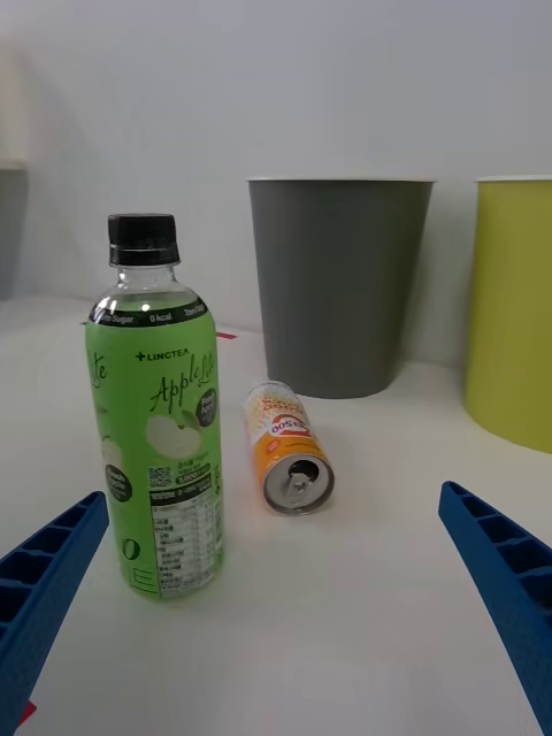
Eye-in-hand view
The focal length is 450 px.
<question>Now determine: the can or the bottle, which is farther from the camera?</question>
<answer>can</answer>
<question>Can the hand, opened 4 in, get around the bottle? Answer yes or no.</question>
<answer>Yes</answer>
